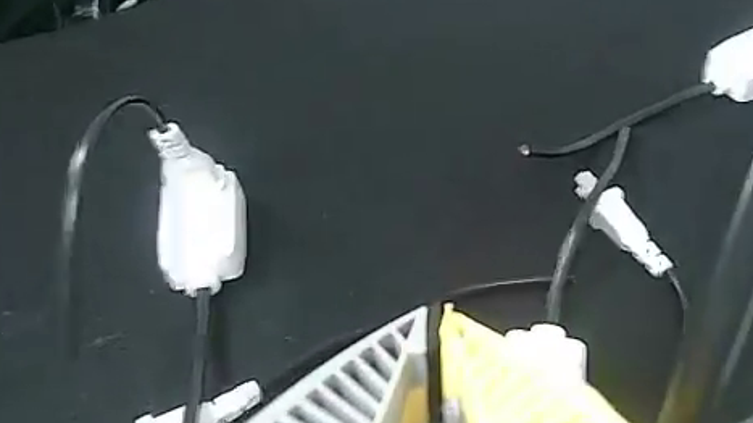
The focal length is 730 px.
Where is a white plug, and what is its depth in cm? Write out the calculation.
Position in the image: (203, 228)
Edges: (195, 147), (206, 287)
Apparent span = sqrt((206 - 195)^2 + (287 - 147)^2) = 140 px
Physical span ≈ 5.7 cm
Depth = focal length * physical span / apparent span = 730 * 5.7 / 140 = 29.7 cm
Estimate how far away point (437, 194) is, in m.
0.33
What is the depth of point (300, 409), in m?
0.10
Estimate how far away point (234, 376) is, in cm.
27.4
